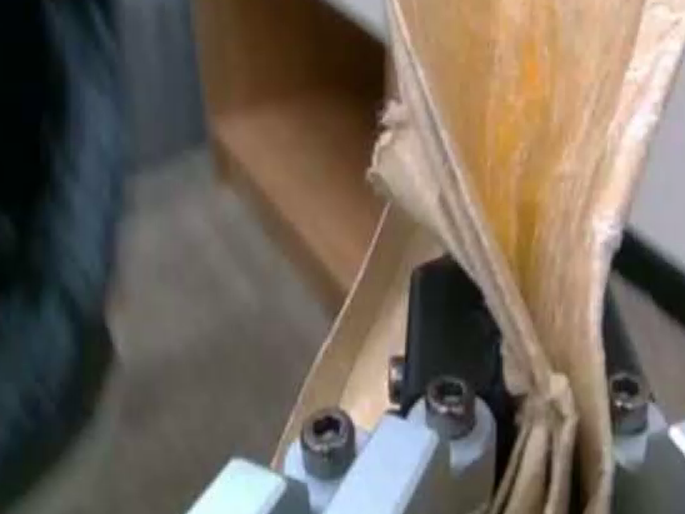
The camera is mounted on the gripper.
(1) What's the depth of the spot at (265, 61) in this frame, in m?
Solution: In this image, the depth of the spot at (265, 61) is roughly 0.797 m.
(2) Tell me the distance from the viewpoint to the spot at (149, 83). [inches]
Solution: The spot at (149, 83) sits 31.9 in from the camera.
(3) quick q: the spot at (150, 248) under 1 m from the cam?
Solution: yes
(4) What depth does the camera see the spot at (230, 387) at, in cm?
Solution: Seen from the camera, the spot at (230, 387) lies at a depth of 63.9 cm.
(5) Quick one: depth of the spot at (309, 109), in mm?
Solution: The spot at (309, 109) appears at a camera distance of 853 mm.
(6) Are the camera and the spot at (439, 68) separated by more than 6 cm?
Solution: yes
